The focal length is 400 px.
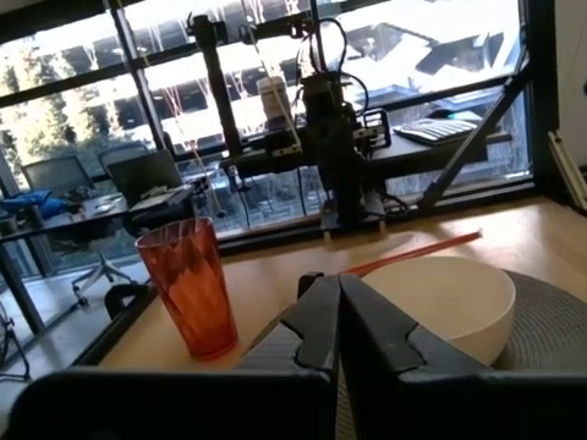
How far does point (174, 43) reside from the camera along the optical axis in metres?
2.92

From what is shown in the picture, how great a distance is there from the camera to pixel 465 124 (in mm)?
1089

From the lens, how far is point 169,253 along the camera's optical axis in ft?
1.45

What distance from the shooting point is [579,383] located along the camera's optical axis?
0.112 ft

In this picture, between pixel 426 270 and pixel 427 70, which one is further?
pixel 427 70

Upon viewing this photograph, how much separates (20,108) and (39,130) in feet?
0.67

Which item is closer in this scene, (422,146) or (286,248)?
(286,248)

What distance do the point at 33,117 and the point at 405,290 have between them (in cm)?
352.2

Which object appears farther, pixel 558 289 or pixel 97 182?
pixel 97 182

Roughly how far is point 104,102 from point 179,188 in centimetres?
149.4

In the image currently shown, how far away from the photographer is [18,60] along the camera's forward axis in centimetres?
298.2

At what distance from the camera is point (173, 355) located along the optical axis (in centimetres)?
50.3

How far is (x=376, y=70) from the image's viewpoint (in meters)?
2.96

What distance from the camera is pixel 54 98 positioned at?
3.06 m

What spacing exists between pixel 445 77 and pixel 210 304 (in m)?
3.03

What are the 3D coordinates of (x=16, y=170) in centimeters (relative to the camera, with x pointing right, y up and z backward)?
(-223.0, 39.8, -320.8)

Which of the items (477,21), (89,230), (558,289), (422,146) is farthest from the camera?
(477,21)

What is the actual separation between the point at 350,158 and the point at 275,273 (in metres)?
0.23

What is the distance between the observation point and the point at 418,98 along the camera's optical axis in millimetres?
2995

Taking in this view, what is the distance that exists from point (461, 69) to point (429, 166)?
2.35m

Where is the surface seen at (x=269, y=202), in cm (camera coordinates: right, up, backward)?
(-16.7, 12.4, -279.7)

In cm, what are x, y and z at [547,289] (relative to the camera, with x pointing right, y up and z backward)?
(28.8, -7.9, -43.9)

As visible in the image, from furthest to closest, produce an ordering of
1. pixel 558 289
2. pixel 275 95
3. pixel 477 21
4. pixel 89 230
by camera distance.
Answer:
pixel 477 21
pixel 89 230
pixel 275 95
pixel 558 289
